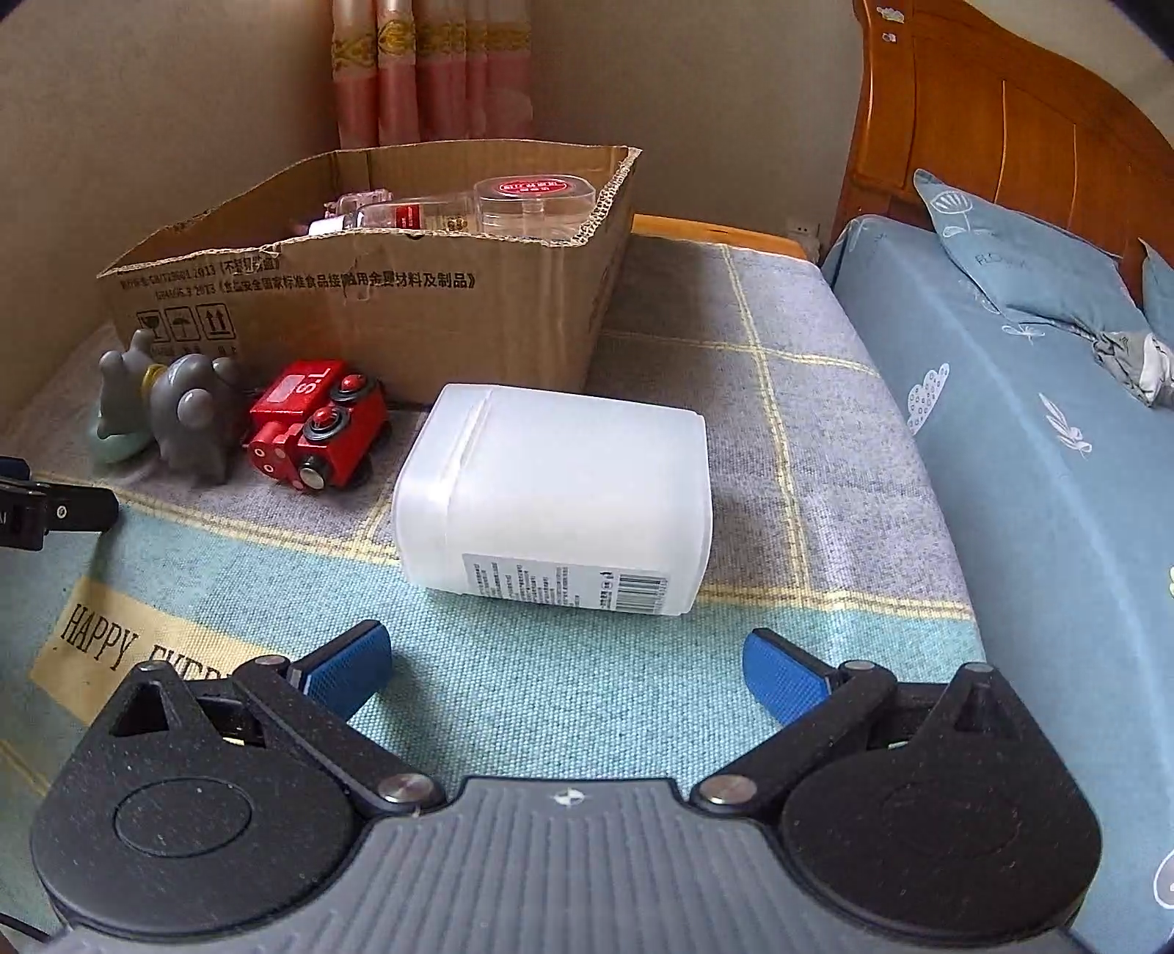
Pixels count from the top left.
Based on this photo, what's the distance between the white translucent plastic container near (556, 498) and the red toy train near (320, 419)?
0.095 m
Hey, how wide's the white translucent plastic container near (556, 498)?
0.083 m
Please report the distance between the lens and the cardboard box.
0.184 m
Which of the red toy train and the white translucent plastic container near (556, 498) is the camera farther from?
the red toy train
